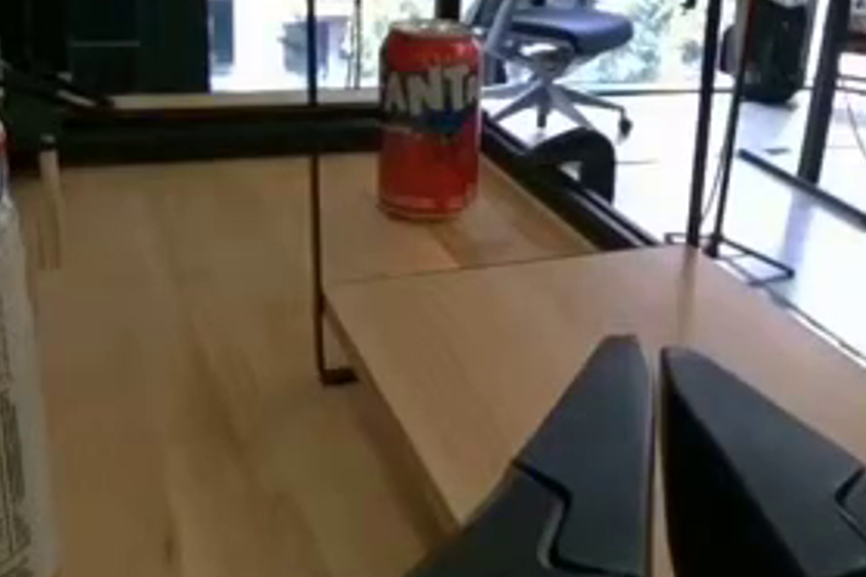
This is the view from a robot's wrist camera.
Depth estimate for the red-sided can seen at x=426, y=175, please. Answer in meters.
0.638

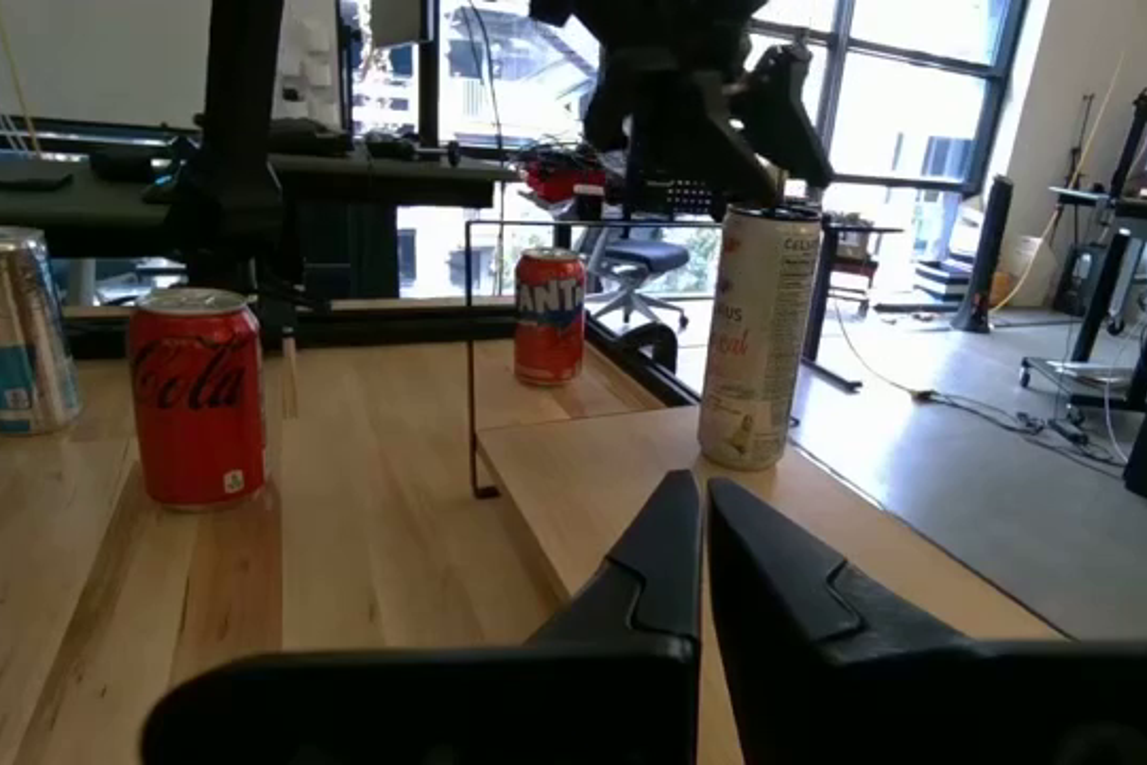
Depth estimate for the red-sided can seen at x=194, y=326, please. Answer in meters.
0.372

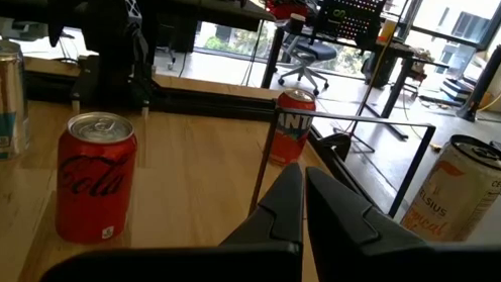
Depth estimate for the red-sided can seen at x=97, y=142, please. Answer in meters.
0.281

